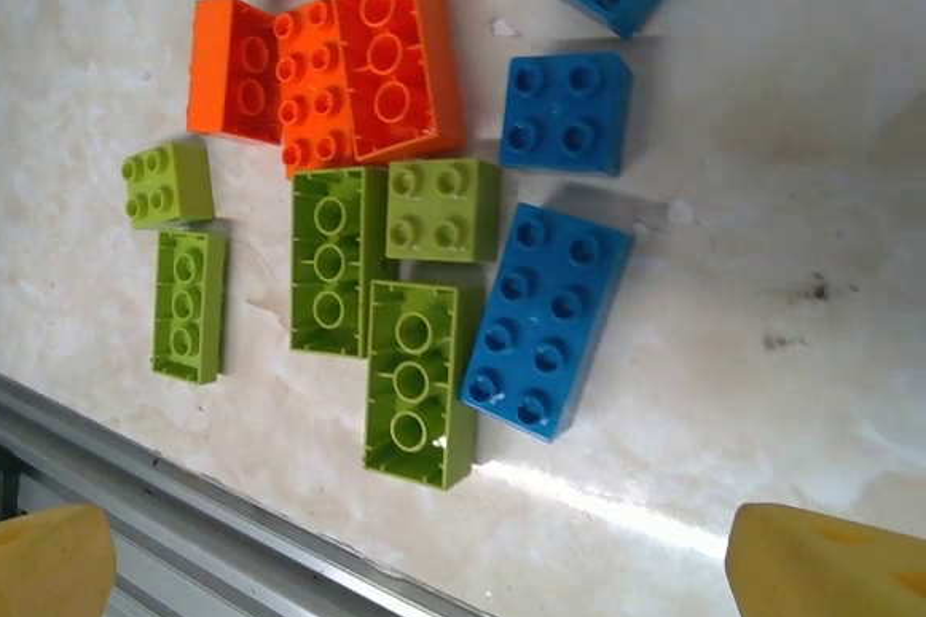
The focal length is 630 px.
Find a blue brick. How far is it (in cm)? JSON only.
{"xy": [566, 107], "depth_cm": 17.3}
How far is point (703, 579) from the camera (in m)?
0.18
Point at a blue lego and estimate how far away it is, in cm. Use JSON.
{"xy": [563, 263], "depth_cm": 17.5}
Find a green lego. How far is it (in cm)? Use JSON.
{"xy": [421, 434], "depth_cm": 20.6}
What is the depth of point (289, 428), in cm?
25.6
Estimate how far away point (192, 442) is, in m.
0.29
